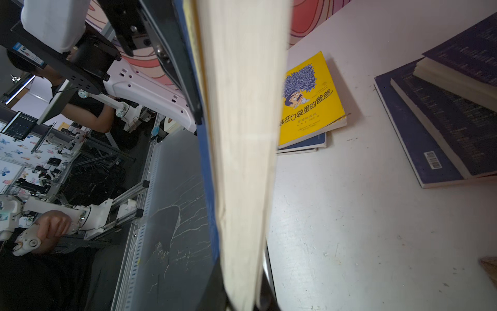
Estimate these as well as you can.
Could you estimate how far the navy book located at (435, 171) is from the camera?
A) 10.1 centimetres
B) 15.5 centimetres
C) 23.8 centimetres
D) 36.7 centimetres
=> C
Checking alignment with the navy book located at (435, 171): does the arm go left or right?
A) right
B) left
=> A
